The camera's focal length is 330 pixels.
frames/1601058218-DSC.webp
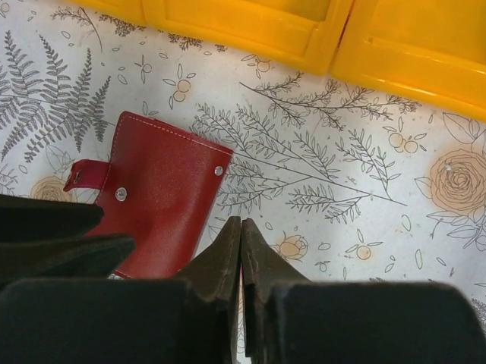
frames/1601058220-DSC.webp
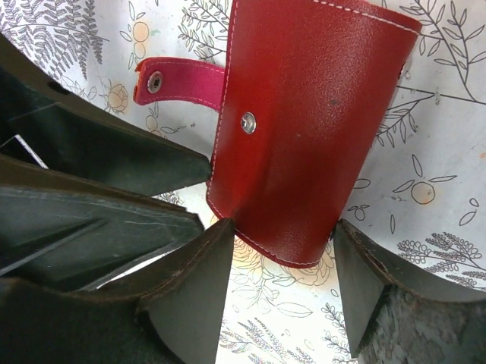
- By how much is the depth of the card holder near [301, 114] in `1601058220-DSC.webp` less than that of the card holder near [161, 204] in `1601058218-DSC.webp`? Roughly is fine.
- 9 cm
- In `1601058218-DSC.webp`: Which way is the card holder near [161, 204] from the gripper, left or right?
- Left
